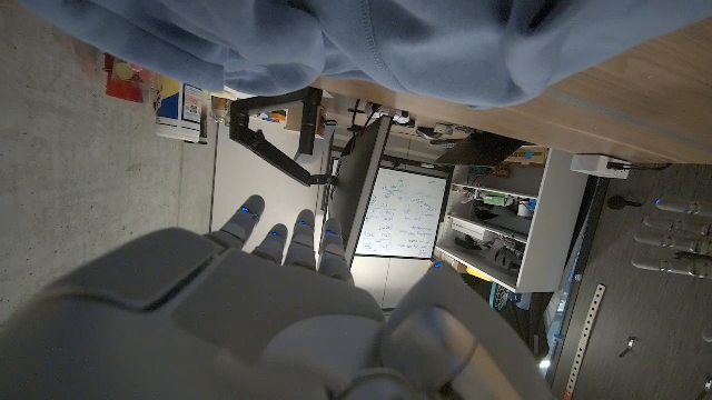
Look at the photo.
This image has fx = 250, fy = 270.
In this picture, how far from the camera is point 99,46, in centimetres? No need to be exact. 15 cm
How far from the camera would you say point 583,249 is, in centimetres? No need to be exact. 170 cm
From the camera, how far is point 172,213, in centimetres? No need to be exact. 127 cm
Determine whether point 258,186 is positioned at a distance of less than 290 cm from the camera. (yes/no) Yes
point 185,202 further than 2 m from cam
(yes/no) No
